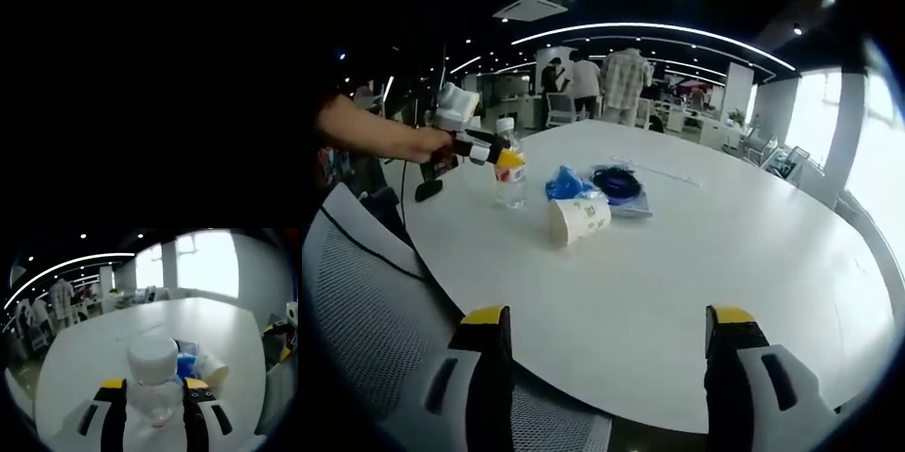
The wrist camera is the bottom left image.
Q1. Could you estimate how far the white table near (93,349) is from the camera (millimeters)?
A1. Approx. 363 mm.

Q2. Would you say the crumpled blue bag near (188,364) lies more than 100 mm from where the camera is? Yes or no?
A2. Yes.

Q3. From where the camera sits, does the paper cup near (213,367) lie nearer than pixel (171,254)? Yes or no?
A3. Yes.

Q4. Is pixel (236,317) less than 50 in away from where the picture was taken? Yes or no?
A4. Yes.

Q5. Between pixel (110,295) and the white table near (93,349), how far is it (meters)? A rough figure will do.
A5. Approx. 3.18 m.

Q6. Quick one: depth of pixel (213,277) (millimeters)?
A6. Approx. 1630 mm.

